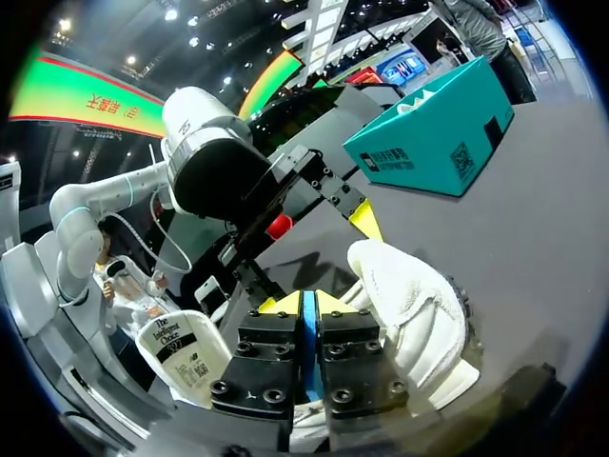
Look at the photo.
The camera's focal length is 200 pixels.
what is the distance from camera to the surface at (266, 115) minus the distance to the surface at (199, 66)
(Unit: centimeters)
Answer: -153 cm.
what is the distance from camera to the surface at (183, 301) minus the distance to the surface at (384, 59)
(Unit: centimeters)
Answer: -279 cm.
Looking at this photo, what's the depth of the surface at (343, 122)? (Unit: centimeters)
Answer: 233 cm.
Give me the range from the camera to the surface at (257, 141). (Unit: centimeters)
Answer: 254 cm.
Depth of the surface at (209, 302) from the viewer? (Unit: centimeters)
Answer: 218 cm.
